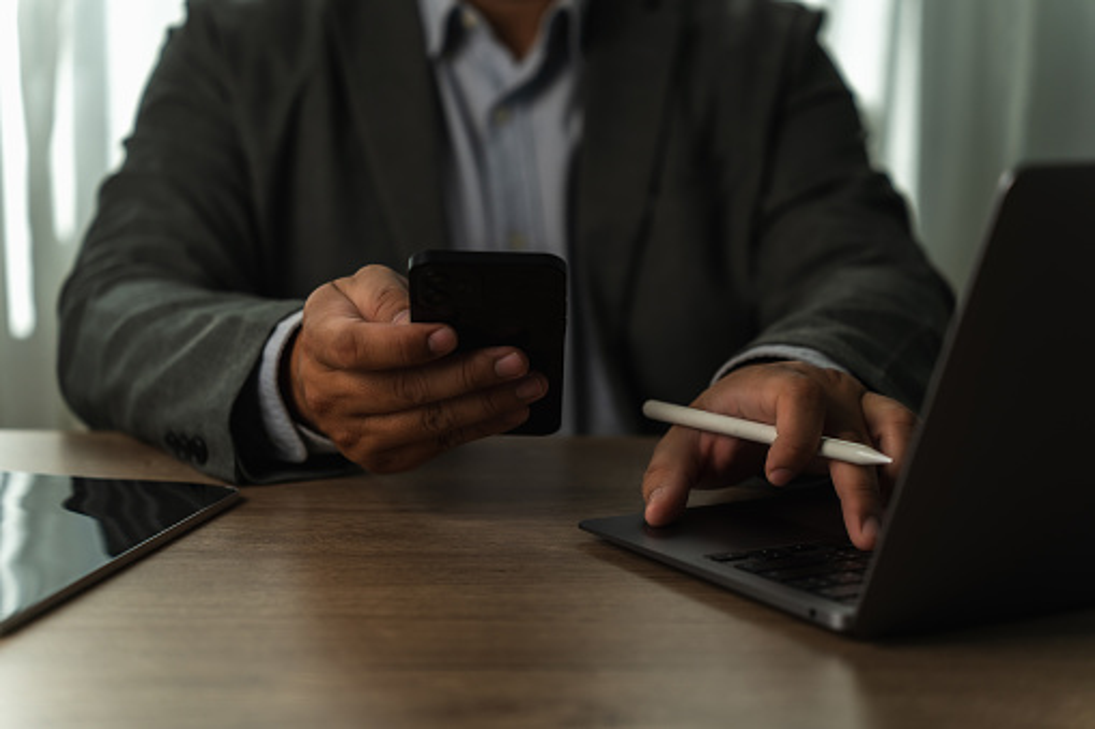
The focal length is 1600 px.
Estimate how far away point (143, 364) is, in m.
1.00
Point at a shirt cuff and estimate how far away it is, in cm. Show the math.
Position in the image: (278, 407)
Edges: (278, 323), (295, 461)
Size in the image = sqrt((295 - 278)^2 + (461 - 323)^2) = 139 px
Real size ≈ 7.8 cm
Distance from the camera = focal length * real size / size in the image = 1600 * 7.8 / 139 = 89.8 cm
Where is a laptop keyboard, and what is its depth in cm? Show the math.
Position in the image: (807, 566)
Edges: (708, 555), (865, 573)
Size in the image = sqrt((865 - 708)^2 + (573 - 555)^2) = 158 px
Real size ≈ 6.8 cm
Distance from the camera = focal length * real size / size in the image = 1600 * 6.8 / 158 = 68.9 cm
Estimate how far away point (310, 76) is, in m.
1.32
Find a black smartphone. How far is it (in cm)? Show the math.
Position in the image: (500, 312)
Edges: (431, 250), (562, 373)
Size in the image = sqrt((562 - 431)^2 + (373 - 250)^2) = 180 px
Real size ≈ 8.6 cm
Distance from the camera = focal length * real size / size in the image = 1600 * 8.6 / 180 = 76.4 cm
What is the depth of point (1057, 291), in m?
0.58
